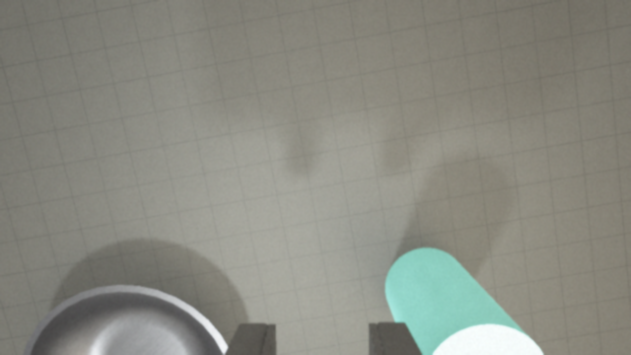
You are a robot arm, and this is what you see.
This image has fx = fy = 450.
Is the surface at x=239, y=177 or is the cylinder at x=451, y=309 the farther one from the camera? The surface at x=239, y=177
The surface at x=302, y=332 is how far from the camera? 0.224 meters
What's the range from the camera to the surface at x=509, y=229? 0.216 meters
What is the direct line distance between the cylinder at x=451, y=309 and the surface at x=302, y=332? 0.095 meters
